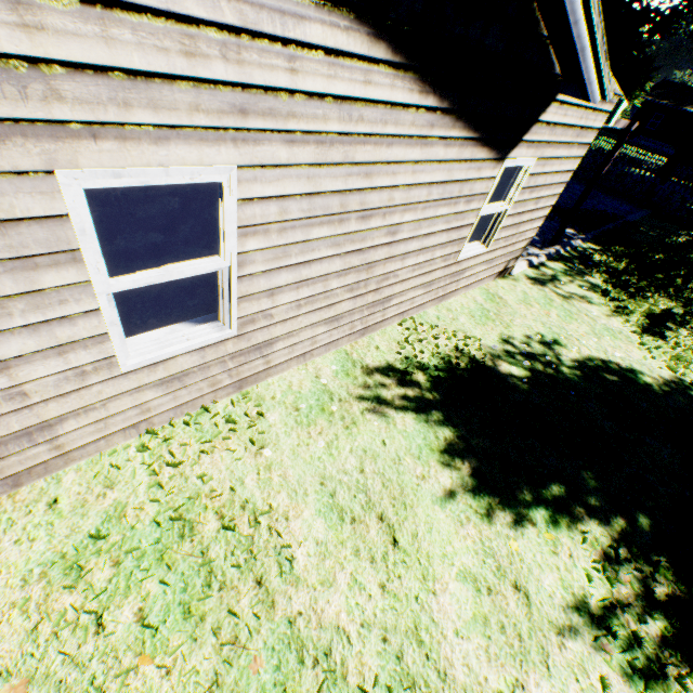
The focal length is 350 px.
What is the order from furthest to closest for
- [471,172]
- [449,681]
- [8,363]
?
[471,172] > [449,681] > [8,363]

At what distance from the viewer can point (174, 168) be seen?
2.18m

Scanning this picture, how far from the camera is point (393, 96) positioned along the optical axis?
293cm

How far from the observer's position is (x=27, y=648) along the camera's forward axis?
7.64 feet

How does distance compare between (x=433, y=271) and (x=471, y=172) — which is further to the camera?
(x=433, y=271)

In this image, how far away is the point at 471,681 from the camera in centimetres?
270

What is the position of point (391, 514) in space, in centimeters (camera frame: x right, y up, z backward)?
(45, -170, -350)

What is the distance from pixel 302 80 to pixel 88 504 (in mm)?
3781

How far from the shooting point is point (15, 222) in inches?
73.3

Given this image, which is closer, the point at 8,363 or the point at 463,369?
the point at 8,363

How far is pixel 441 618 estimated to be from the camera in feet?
9.68

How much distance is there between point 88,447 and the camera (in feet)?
10.4

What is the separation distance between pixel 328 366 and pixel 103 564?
9.91ft

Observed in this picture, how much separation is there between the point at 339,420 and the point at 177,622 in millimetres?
2303

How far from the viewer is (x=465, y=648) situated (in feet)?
9.32

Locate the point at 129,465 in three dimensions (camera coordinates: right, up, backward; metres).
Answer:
(-2.07, -1.13, -3.31)

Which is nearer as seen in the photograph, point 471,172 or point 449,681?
point 449,681

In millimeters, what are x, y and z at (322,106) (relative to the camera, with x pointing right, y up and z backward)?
(-181, 1780, -2572)

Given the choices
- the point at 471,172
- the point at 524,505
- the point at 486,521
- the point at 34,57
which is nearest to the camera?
the point at 34,57

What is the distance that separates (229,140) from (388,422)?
334cm

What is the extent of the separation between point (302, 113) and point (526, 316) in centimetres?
604

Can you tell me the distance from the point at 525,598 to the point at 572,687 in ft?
2.00

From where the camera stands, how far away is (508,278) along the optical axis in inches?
316
